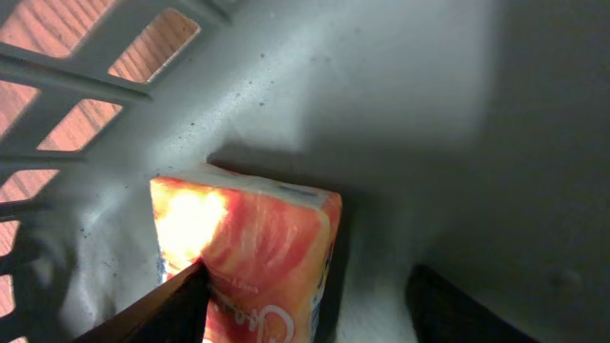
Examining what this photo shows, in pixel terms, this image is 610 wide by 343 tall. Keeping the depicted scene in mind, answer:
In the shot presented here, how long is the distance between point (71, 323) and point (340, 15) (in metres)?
0.17

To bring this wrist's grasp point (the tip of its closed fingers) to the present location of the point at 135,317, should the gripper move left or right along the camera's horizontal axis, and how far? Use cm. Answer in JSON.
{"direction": "left", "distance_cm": 3.4}

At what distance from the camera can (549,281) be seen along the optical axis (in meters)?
0.08

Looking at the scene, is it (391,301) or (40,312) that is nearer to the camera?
(391,301)

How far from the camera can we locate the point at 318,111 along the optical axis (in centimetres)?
9.5

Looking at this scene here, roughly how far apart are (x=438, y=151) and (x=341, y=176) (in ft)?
0.09

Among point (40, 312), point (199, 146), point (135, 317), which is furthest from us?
point (40, 312)

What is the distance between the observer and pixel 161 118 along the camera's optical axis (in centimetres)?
11.2

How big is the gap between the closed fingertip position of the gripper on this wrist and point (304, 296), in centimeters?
1.7

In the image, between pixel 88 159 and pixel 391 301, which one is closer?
pixel 391 301

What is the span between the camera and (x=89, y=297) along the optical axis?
0.13 m

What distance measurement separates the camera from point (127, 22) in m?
0.08

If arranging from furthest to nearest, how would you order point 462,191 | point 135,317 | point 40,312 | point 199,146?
point 40,312, point 199,146, point 462,191, point 135,317

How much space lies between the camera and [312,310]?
0.269ft

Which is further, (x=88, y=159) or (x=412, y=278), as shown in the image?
(x=88, y=159)

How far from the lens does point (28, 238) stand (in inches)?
5.35

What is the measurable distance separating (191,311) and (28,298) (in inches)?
4.50

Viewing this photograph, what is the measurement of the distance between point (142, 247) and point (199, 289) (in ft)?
0.16

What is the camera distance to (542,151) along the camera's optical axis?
0.262 ft

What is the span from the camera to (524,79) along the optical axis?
7.9 cm

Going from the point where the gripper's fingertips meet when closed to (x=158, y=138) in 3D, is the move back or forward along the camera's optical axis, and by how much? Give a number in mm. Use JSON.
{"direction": "forward", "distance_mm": 19}

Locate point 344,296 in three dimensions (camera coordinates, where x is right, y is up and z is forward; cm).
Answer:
(1.2, -4.0, 9.9)

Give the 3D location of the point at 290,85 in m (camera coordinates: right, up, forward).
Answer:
(-0.005, 0.027, 0.097)

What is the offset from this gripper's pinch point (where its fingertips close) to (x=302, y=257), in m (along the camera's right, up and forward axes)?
(0.000, 0.013, -0.020)

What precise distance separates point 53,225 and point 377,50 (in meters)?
0.15

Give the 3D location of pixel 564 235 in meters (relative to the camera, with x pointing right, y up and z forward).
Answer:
(0.067, -0.017, 0.080)
